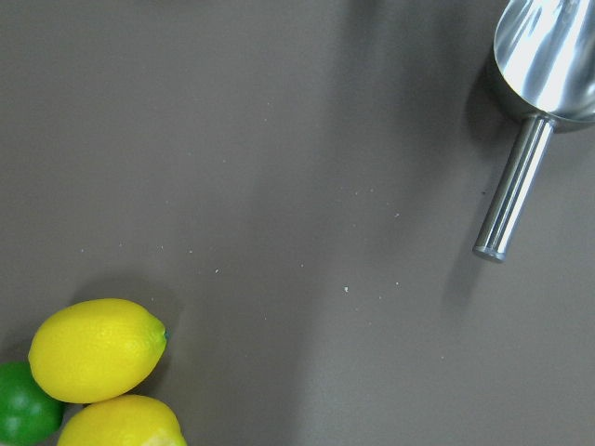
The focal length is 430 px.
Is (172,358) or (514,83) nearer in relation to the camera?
(514,83)

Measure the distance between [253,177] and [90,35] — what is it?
17.6 cm

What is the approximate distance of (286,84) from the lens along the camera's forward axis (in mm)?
327

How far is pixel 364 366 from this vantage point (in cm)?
31.5

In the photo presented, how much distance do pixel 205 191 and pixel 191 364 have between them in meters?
0.13

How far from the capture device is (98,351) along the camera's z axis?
0.27 m

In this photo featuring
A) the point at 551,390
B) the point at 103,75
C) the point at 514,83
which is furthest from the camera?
the point at 103,75

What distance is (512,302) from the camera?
1.009ft

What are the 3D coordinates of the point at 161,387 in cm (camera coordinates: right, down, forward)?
(-10.5, 12.7, 32.8)

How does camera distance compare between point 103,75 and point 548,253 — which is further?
point 103,75

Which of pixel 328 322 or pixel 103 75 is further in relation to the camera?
pixel 103 75

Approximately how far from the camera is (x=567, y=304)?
30.4 centimetres

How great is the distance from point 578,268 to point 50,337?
1.181 feet

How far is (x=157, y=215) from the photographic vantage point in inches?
13.12

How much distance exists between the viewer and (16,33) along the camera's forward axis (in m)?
0.35

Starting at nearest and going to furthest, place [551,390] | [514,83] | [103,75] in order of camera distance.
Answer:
[514,83] < [551,390] < [103,75]

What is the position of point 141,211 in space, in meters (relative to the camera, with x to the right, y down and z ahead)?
(-0.122, -0.008, 0.334)

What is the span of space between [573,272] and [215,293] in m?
0.26

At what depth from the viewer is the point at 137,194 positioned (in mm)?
335

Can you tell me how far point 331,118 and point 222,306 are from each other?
0.16m

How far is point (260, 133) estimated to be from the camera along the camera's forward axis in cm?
32.8

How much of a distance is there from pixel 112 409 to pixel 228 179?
0.576ft

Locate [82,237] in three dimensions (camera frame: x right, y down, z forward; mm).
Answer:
(-170, 12, 338)
